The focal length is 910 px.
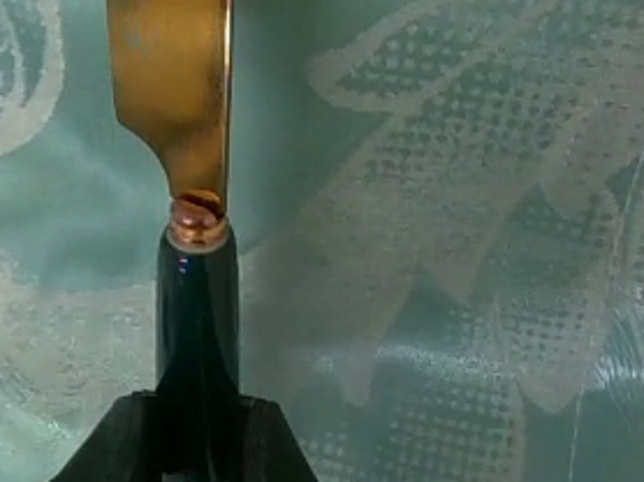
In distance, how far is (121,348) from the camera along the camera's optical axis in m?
0.16

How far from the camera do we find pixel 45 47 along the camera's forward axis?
0.13 m

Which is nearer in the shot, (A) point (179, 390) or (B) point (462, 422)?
(A) point (179, 390)

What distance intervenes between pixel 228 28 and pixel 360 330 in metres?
0.06

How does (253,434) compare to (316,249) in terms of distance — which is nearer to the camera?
(253,434)

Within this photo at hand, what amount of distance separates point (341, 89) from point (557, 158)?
3.2cm

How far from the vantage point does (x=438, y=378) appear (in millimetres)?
156

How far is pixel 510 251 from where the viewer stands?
0.14 metres

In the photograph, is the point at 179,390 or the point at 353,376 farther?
the point at 353,376

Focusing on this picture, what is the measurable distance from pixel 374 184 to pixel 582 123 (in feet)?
0.10

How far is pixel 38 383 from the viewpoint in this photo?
161 millimetres

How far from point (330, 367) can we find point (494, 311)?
0.096 ft

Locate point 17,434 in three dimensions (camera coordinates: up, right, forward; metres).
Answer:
(-0.036, -0.057, 0.164)

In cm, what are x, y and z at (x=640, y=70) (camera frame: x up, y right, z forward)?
(2.2, 4.1, 12.4)

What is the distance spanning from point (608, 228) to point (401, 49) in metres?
0.04

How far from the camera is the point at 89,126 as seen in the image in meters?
0.14

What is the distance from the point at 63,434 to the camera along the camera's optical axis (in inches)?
6.40

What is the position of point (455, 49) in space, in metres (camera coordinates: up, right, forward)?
(0.025, 0.017, 0.126)

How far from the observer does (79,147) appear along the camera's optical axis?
0.454ft

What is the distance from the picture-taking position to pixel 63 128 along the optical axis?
0.450 ft

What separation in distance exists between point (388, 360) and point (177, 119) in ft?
0.21
